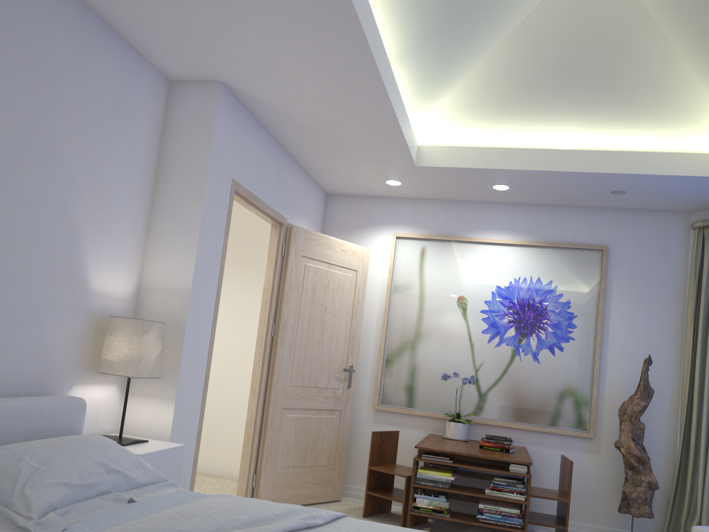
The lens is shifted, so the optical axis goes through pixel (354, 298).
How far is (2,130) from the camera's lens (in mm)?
2290

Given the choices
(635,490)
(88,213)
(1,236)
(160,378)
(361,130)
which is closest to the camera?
(1,236)

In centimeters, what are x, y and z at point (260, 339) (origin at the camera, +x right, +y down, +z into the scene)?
(-66, 29, 429)

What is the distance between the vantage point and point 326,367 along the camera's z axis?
467cm

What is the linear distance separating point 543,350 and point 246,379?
246 centimetres

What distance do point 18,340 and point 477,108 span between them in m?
3.09

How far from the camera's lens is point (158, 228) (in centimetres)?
325

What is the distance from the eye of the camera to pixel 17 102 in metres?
2.35

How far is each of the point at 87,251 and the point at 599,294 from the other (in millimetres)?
3633

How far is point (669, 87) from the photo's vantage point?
3718 mm

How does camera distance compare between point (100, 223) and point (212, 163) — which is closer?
point (100, 223)

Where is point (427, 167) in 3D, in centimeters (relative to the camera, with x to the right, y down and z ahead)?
(51, -92, 431)

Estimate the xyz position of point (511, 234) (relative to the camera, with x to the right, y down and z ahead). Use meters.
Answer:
(1.26, -0.52, 4.91)

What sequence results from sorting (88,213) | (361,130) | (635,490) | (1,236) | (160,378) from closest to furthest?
(1,236), (88,213), (160,378), (361,130), (635,490)

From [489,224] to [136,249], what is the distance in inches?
113

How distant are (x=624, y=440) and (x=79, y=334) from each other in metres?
3.60

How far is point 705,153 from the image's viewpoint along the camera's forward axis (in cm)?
388

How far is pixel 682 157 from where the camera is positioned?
3906 millimetres

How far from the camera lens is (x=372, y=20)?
274 centimetres

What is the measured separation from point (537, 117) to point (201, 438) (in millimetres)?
3700

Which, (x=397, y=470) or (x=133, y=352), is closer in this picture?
(x=133, y=352)

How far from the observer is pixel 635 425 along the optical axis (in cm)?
434

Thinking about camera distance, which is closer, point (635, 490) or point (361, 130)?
point (361, 130)
